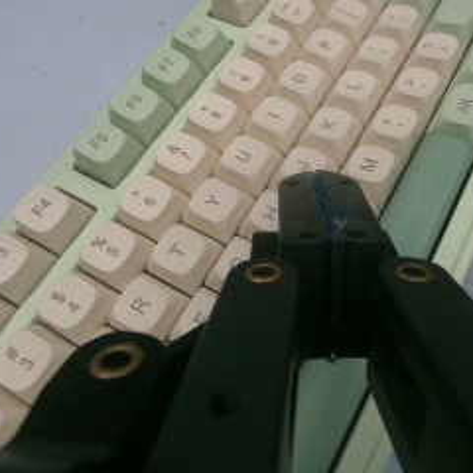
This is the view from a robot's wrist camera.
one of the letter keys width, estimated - 1.7 centimetres
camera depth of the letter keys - 13.9 centimetres
